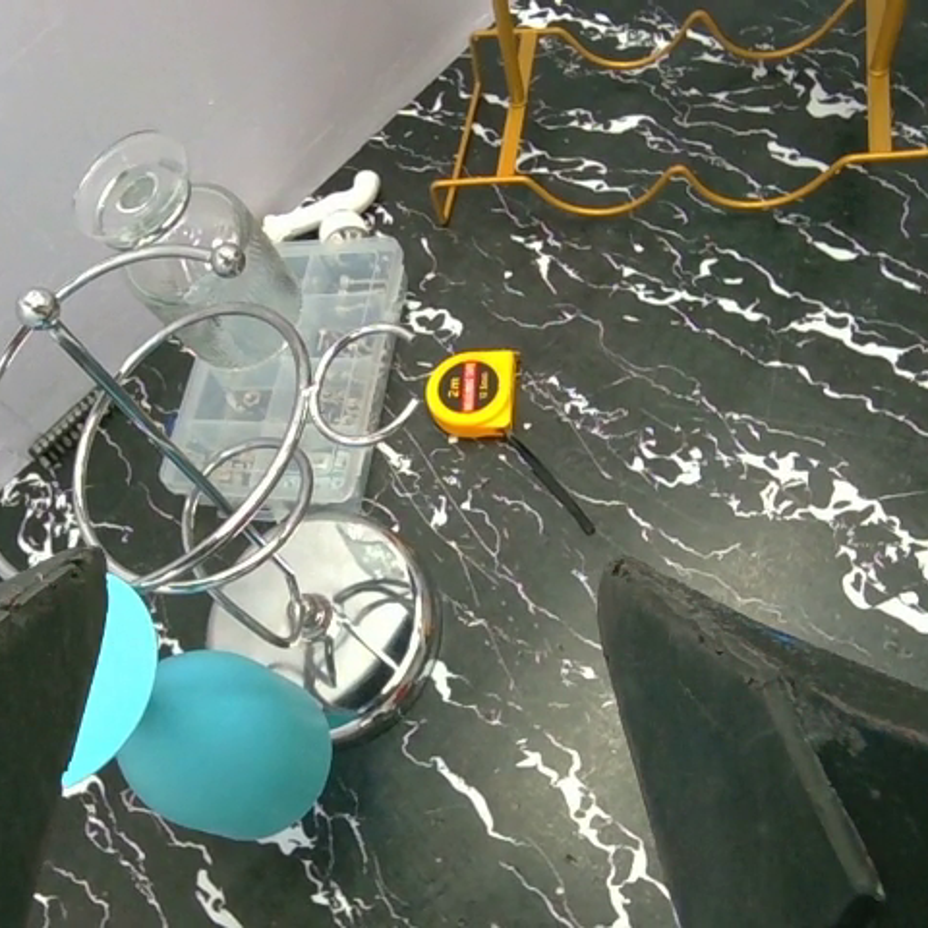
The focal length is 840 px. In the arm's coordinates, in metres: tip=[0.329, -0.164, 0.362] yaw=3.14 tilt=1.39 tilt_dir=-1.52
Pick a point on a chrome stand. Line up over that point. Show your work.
Chrome stand: pixel (345, 633)
Where the gripper would land: (536, 810)
Gap right in the image ≈ -0.101 m
Gap up in the image ≈ 0.101 m
Image right, in the arm's axes = (cos(yaw), sin(yaw)) = (cos(3.14), sin(3.14)) = (-1.000, 0.002)
Image up, in the arm's axes = (-sin(yaw), cos(yaw)) = (-0.002, -1.000)
Move = gap right × image right + gap up × image up = -0.101 × (-1.000, 0.002) + 0.101 × (-0.002, -1.000) = (0.101, -0.101) m
New position = tip + move = (0.329, -0.164) + (0.101, -0.101) = (0.430, -0.265) m
Length of the move = √(0.101² + (-0.101)²) = 0.143 m
Lined up before the move (within 0.02 m)? 0.143 ≥ 0.02, so no
